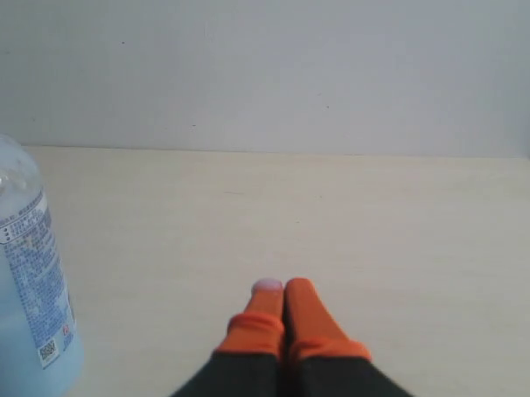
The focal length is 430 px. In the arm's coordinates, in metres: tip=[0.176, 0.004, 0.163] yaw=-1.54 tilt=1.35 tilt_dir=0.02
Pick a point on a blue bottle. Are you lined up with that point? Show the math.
Blue bottle: at (41, 351)
Spot straight below the gripper: below the picture
Offset right in the picture ≈ -0.149 m
Offset up in the picture ≈ 0.102 m
Picture right, in the arm's axes = (cos(yaw), sin(yaw)) = (cos(-1.54), sin(-1.54)) = (0.031, -1.000)
Picture up, in the arm's axes = (-sin(yaw), cos(yaw)) = (1.000, 0.031)
Move = offset right × picture right + offset up × picture up = -0.149 × (0.031, -1.000) + 0.102 × (1.000, 0.031) = (0.097, 0.152) m
New position = tip + move = (0.176, 0.004) + (0.097, 0.152) = (0.273, 0.156) m
Distance to move = √(0.097² + 0.152²) = 0.180 m
Lined up (within 0.02 m)? 0.180 ≥ 0.02, so no
